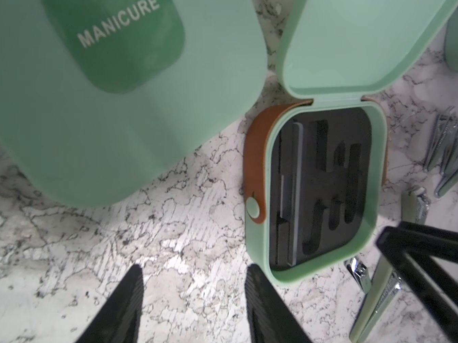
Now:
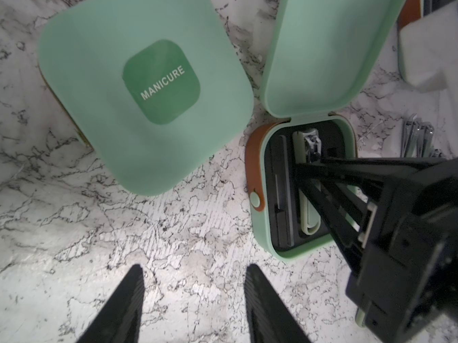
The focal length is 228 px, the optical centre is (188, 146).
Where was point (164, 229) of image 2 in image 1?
[124, 242]
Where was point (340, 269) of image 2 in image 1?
[342, 283]
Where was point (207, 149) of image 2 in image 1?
[193, 137]
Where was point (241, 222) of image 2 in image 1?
[232, 233]
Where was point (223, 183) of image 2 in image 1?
[211, 182]
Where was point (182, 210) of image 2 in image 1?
[152, 217]
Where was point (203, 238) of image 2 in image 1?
[180, 253]
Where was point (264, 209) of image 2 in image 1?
[265, 221]
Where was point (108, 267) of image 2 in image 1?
[39, 295]
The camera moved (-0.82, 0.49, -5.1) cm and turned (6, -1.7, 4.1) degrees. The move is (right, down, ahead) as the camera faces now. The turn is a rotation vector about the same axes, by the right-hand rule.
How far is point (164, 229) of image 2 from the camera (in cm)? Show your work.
In image 1: (124, 242)
Lens distortion: small, but non-square pixels can throw off triangulation
Depth ≈ 16.4 cm
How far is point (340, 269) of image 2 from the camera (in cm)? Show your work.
In image 1: (342, 283)
Lens distortion: small, but non-square pixels can throw off triangulation
Depth ≈ 23.3 cm
